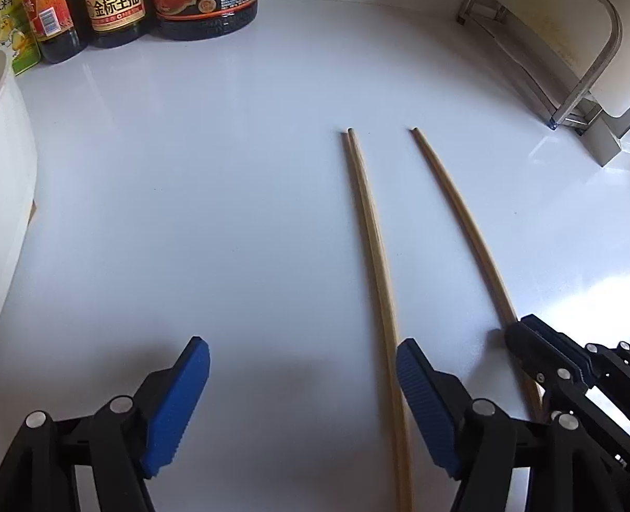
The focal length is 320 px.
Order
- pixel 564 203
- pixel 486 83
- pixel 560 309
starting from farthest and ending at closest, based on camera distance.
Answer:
pixel 486 83 > pixel 564 203 > pixel 560 309

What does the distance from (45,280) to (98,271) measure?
0.039m

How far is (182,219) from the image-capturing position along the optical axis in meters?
0.157

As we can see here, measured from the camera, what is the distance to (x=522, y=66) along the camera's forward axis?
0.261 m

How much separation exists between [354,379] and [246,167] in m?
0.127

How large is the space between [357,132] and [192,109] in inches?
4.44

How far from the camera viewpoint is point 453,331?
0.153 m

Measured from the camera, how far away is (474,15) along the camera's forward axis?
304mm

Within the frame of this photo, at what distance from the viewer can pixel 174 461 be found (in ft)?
0.361

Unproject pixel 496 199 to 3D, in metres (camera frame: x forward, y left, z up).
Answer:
(0.196, -0.128, 0.040)

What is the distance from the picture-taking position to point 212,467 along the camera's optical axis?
0.112 meters

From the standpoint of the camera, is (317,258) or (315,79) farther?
(315,79)

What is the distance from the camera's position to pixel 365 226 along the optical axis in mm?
170

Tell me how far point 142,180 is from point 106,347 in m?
0.096

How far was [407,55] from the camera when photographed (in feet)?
0.832

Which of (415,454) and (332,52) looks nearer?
(415,454)

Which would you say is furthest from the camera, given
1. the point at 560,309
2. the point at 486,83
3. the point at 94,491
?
the point at 486,83

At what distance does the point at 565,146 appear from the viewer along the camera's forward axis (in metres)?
0.249

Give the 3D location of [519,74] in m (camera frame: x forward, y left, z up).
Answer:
(0.273, -0.242, 0.212)

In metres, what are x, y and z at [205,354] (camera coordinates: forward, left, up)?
(0.110, 0.040, -0.036)

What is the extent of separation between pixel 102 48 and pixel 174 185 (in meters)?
0.225

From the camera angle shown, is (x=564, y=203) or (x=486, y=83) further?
(x=486, y=83)

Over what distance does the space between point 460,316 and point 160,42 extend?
12.87 inches
